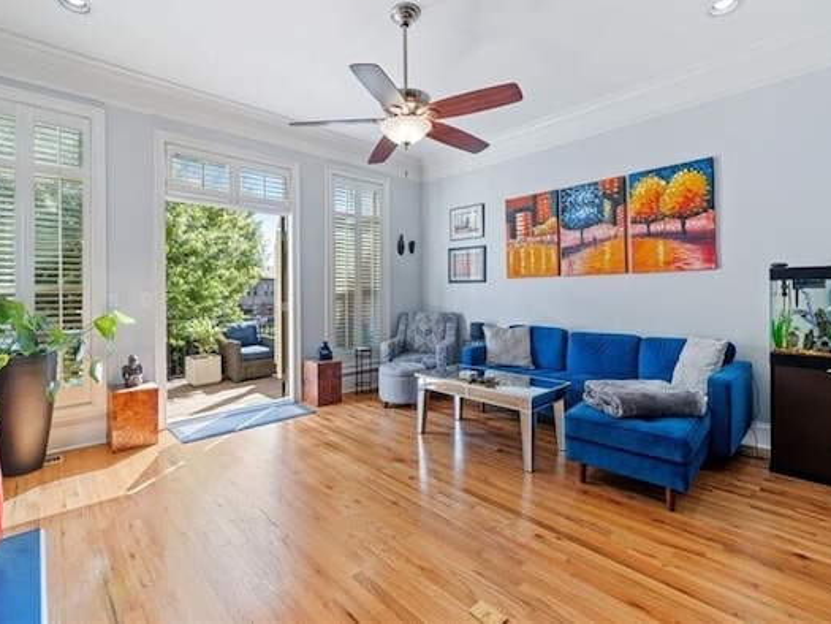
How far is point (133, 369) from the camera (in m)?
3.64
